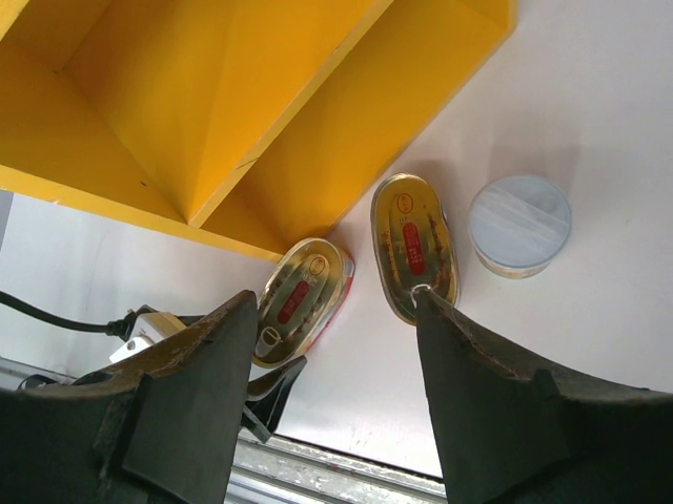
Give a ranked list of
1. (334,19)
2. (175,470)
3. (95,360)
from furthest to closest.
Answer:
(95,360), (334,19), (175,470)

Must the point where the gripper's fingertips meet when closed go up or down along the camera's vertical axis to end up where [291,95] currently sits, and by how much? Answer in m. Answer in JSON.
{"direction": "up", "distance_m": 0.123}

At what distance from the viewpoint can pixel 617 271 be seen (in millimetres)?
355

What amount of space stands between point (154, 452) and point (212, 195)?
0.793ft

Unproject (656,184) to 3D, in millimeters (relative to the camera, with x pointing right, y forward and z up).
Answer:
(277, 355, 59)

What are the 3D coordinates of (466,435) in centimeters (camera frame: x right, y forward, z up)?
(2.9, 9.3, -4.2)

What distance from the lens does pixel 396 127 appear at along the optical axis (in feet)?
1.45

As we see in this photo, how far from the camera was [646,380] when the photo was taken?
33.5 centimetres

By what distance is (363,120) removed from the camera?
0.46 metres

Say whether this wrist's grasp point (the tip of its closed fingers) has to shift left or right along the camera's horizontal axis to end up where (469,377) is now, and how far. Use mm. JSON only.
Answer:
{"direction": "right", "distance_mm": 30}

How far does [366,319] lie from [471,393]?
1.125 ft

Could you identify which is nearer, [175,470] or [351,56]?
[175,470]

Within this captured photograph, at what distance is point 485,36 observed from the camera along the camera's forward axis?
421 mm

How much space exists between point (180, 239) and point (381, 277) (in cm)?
28.8

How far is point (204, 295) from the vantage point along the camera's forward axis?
50.7cm

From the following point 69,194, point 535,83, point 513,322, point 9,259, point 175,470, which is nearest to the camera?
point 175,470

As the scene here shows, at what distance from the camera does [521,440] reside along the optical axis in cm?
6.5

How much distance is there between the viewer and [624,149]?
0.37 meters

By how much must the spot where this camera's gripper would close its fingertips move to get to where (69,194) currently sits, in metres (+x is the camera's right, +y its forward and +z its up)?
(-0.138, 0.062, 0.046)

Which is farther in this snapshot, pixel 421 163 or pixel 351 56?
pixel 351 56

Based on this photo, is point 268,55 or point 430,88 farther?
point 430,88

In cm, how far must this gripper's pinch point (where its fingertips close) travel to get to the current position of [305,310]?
27.0

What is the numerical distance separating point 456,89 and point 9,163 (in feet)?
1.27

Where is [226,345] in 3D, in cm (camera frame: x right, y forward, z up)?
(-3.0, 10.8, -2.5)

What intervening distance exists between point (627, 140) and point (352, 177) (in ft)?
0.85

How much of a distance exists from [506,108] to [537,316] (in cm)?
20.8

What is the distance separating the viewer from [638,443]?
45 millimetres
